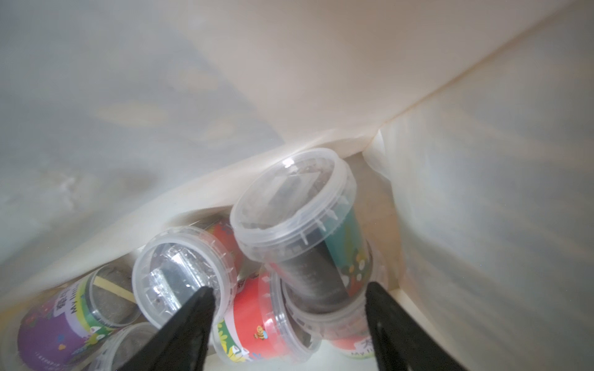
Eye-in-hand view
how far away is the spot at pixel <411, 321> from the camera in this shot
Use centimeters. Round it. Roughly 7 centimeters.
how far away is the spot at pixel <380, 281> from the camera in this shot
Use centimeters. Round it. Roughly 15 centimeters.
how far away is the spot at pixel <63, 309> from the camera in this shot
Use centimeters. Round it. Roughly 18 centimeters.
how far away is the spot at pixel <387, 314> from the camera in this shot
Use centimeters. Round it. Roughly 8 centimeters.
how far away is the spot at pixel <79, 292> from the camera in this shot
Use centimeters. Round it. Roughly 19 centimeters.
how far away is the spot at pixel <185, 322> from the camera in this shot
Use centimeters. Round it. Roughly 7 centimeters.
